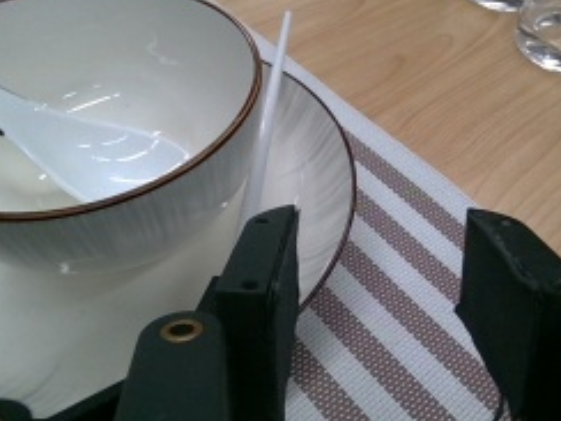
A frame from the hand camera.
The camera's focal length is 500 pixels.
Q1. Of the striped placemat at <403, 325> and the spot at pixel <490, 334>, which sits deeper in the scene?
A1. The striped placemat at <403, 325>.

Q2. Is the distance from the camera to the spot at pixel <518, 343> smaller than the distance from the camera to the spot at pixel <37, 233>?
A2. Yes.

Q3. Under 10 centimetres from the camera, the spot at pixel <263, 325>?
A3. Yes.

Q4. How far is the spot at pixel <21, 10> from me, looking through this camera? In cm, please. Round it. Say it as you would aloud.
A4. Nineteen centimetres.

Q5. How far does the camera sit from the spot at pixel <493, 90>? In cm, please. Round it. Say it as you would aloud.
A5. Twenty-eight centimetres.

